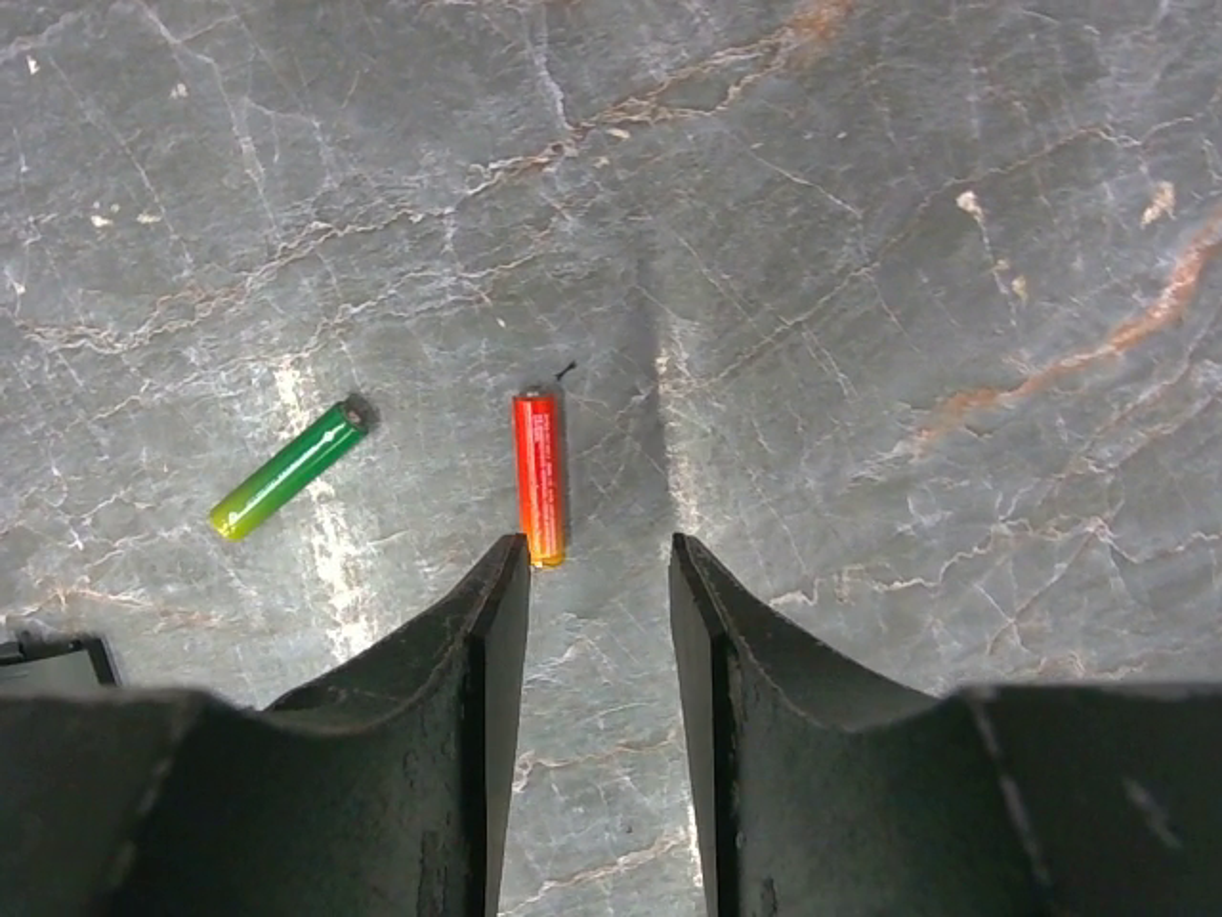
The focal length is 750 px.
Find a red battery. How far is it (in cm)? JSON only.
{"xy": [539, 478], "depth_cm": 17.9}
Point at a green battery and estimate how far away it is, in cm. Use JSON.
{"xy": [287, 470], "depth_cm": 17.5}
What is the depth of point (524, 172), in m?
0.171
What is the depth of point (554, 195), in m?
0.172
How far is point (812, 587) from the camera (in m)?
0.201
